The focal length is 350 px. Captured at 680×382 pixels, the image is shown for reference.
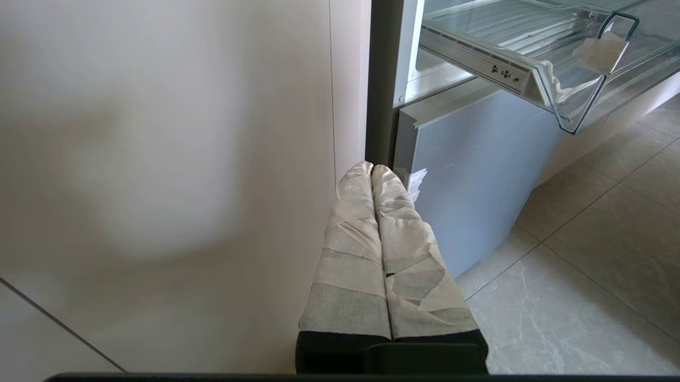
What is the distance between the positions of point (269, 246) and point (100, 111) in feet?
1.19

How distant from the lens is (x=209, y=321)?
2.227 feet

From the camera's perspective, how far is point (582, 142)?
1.53 m

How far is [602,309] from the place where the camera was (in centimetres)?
117.9

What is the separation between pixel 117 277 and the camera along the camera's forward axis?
0.49m

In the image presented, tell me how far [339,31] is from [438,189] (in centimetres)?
38.4

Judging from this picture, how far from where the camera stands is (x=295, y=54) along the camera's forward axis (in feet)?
1.46

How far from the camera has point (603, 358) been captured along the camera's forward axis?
1.07m

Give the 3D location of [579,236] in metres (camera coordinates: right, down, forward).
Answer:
(0.952, 0.178, 1.380)

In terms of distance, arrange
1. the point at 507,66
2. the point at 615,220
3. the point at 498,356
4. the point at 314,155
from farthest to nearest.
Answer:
1. the point at 615,220
2. the point at 498,356
3. the point at 314,155
4. the point at 507,66

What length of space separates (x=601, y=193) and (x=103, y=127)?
182.8 cm

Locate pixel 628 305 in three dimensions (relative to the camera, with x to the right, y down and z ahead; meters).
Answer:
(0.989, 0.391, 1.189)

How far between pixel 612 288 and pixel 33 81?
1.60 metres

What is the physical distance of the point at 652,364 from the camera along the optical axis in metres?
1.06

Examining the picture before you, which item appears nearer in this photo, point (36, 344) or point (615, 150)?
point (36, 344)

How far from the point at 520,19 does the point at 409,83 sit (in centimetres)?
31.8

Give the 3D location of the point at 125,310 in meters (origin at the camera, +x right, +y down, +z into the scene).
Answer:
(-0.329, 0.183, 0.537)

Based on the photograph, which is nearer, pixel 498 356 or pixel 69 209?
pixel 69 209

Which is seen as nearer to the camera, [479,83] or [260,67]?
[260,67]

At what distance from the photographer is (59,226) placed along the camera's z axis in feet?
1.32

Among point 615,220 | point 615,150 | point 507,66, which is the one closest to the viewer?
point 507,66

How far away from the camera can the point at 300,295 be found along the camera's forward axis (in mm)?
831
